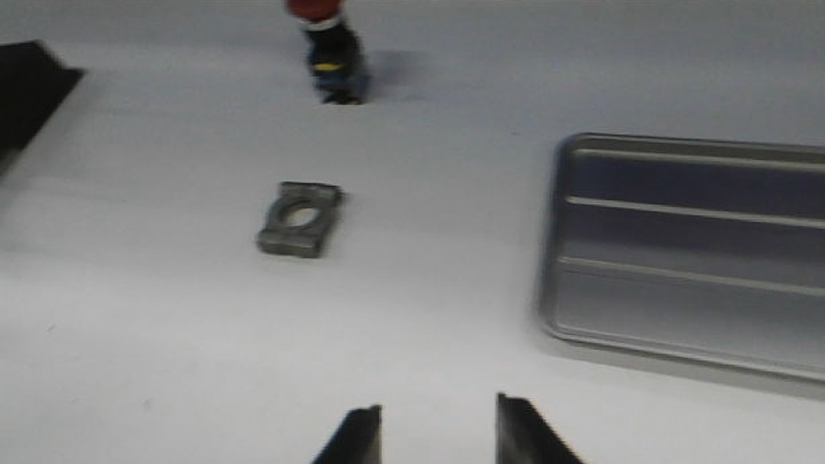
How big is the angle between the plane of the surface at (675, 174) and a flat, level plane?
1 deg
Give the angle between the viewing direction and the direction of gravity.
40 deg
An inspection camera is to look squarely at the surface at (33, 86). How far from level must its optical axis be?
12 deg
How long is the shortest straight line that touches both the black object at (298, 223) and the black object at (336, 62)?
7.9 cm
